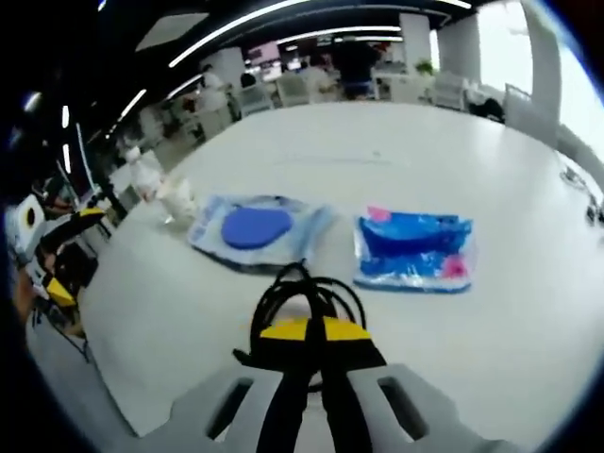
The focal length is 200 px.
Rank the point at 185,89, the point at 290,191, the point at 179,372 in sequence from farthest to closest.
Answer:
the point at 185,89 → the point at 290,191 → the point at 179,372

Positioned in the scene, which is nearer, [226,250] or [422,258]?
[422,258]

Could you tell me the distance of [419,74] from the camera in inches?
81.26

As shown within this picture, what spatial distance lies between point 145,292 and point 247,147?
46.8 centimetres

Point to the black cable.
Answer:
[308,288]

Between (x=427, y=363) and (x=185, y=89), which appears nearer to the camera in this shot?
(x=427, y=363)

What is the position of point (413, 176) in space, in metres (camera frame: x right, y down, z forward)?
(0.175, -0.093, 0.303)

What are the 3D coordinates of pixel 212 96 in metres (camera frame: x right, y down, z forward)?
(-1.637, -2.225, 2.492)

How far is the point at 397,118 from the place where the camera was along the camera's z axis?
526 millimetres

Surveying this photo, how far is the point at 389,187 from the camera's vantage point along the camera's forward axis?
0.292 metres

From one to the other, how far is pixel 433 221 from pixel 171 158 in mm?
4970

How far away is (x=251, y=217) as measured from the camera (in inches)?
10.93

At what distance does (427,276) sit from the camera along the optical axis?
0.180m

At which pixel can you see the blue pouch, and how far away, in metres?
(254, 229), 0.260 metres

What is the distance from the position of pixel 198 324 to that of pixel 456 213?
1.188ft

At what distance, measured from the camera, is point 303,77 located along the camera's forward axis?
76.34 inches

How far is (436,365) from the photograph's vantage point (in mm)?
120

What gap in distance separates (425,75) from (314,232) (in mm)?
3325

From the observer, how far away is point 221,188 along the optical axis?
39.1cm
